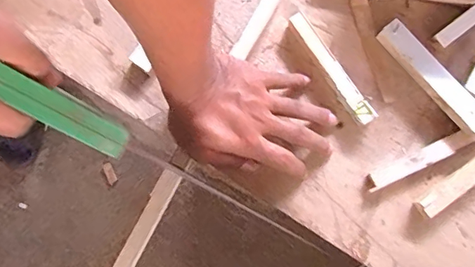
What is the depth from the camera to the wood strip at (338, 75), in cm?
51.6
